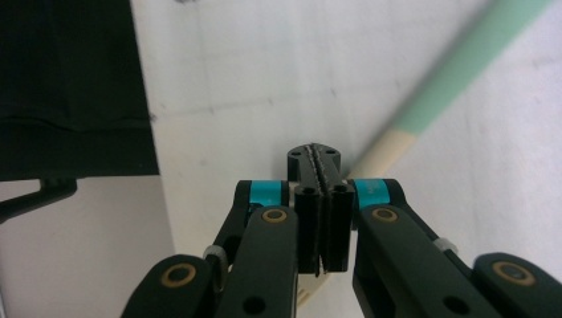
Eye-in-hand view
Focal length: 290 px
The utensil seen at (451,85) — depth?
around 0.103 m
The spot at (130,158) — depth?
around 0.308 m
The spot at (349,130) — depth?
around 0.110 m
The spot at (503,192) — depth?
around 0.107 m
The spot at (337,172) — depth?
around 0.080 m
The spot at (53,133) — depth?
around 0.299 m
